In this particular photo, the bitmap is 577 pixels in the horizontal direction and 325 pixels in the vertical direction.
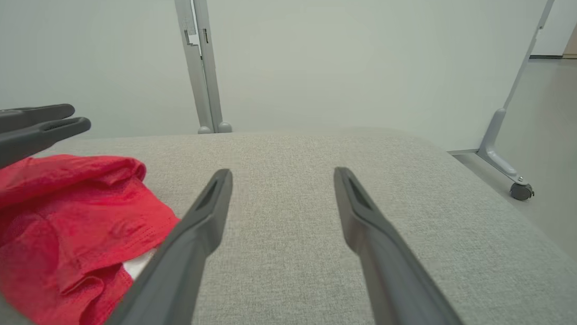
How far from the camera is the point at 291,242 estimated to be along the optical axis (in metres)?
0.24

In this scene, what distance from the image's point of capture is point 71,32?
563 millimetres

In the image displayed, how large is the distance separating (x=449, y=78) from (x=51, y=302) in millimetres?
950

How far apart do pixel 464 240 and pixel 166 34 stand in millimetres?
695

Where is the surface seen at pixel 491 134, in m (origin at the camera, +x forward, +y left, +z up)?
(0.886, -0.683, 0.096)

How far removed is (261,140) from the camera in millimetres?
409

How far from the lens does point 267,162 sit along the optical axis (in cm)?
34.7

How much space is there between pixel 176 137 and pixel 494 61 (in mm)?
898

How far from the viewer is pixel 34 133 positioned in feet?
0.48

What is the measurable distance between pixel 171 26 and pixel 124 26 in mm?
111

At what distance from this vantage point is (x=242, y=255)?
0.732ft

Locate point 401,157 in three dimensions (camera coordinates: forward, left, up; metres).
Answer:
(0.375, -0.162, 0.007)

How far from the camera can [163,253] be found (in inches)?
2.63

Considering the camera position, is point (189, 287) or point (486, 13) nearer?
point (189, 287)

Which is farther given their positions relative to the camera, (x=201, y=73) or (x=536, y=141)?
(x=536, y=141)

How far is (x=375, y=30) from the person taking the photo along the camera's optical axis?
670 mm

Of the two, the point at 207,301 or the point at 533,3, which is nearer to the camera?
the point at 207,301

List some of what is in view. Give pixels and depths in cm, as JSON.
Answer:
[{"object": "garment", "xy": [70, 204], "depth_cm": 21.3}, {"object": "caster", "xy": [520, 192], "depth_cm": 88.4}]
